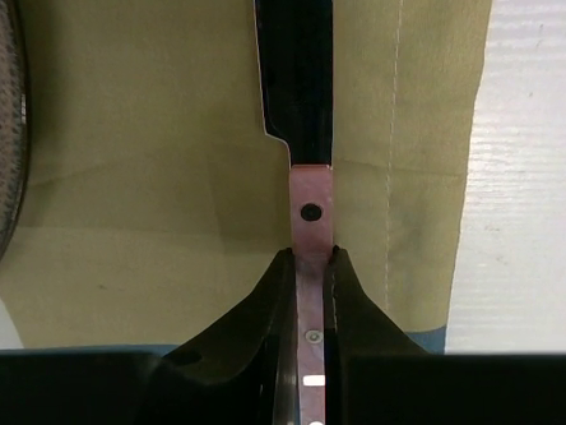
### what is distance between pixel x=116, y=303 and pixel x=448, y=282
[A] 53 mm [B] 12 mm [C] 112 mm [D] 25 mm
C

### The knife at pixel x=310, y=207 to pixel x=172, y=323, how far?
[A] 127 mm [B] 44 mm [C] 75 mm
C

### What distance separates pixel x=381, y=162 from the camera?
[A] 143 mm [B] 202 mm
A

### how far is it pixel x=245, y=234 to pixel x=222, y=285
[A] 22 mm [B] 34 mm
A

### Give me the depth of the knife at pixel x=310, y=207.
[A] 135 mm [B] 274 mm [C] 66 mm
A

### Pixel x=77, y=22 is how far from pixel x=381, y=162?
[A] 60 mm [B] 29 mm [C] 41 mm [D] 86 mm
D

